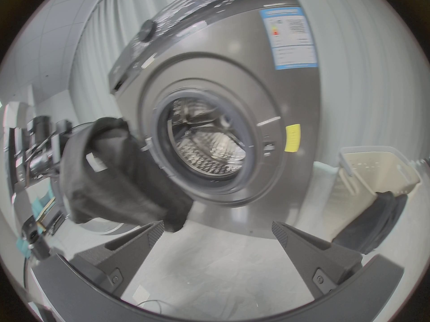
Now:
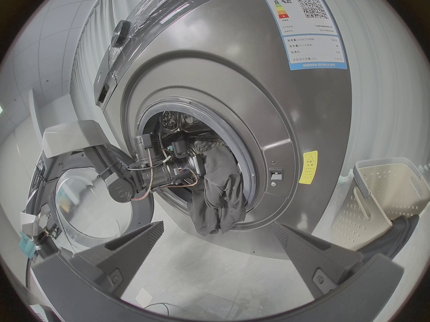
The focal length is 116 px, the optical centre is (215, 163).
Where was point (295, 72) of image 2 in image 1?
[280, 71]
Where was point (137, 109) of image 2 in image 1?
[155, 96]
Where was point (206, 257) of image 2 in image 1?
[206, 241]
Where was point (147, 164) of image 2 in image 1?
moved
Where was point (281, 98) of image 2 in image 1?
[270, 88]
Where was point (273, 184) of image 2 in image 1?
[267, 154]
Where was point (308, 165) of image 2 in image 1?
[293, 135]
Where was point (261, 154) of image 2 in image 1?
[257, 130]
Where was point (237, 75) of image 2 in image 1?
[241, 72]
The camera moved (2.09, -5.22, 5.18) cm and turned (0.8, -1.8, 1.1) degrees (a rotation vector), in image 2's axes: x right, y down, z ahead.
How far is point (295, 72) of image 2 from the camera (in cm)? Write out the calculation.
Same point in image 1: (280, 71)
Lens distortion: too large to triangulate
Depth ≈ 8.3 cm
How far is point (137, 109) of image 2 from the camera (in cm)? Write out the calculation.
Same point in image 1: (155, 96)
Lens distortion: too large to triangulate
Depth ≈ 22.0 cm
